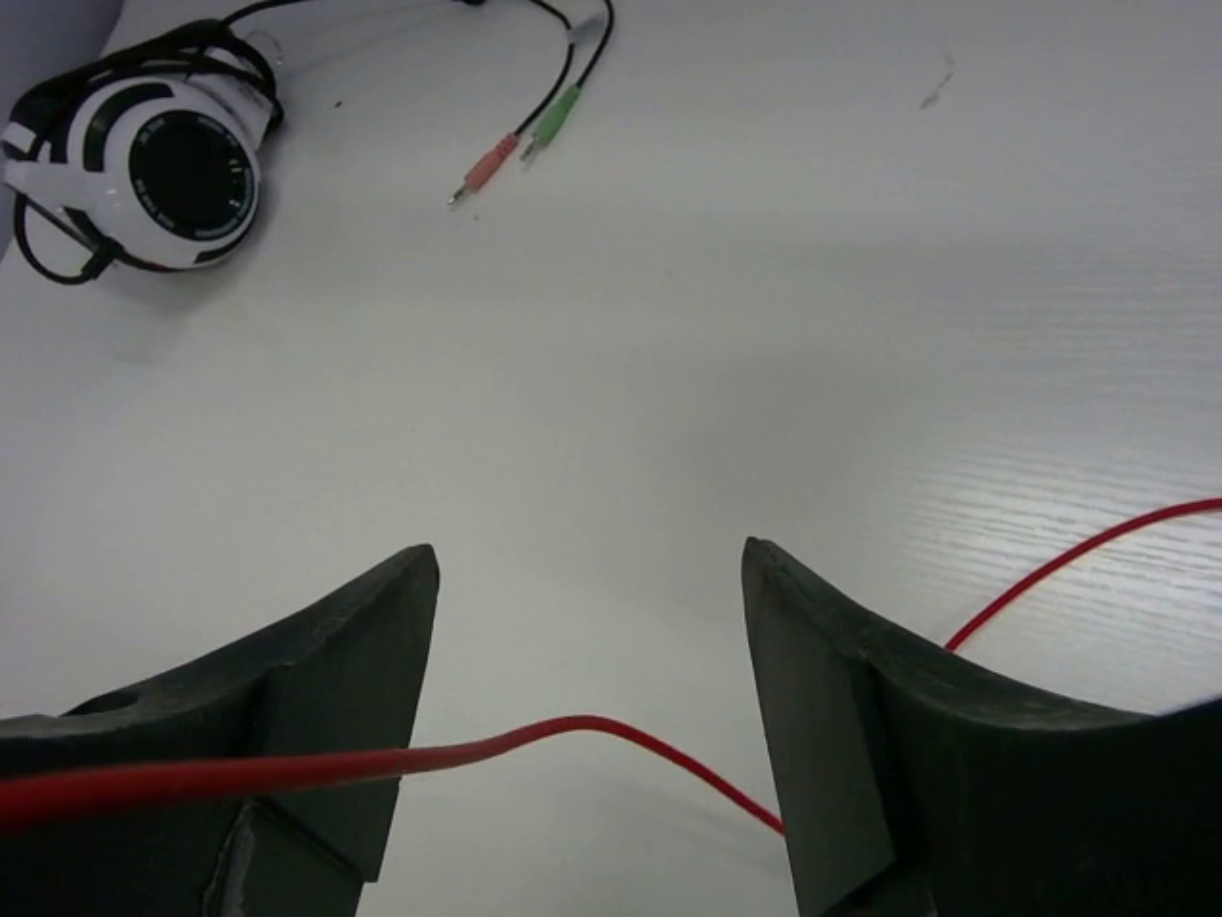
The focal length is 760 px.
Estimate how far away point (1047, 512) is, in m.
0.24
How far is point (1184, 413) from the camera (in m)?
0.23
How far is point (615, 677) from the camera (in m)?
0.28
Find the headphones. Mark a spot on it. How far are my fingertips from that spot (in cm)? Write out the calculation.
Where the fingertips would meet: at (588, 562), depth ≈ 14.9 cm
Headphones: at (128, 151), depth ≈ 37.1 cm
Forward = object depth - fingertip depth = 37.1 - 14.9 = 22.2 cm
Right of the fingertips ≈ -23.7 cm
Down from the fingertips ≈ -17.5 cm
Distance = sqrt(forward^2 + right^2 + down^2) = sqrt(22.2^2 + (-23.7)^2 + (-17.5)^2) = 36.9 cm
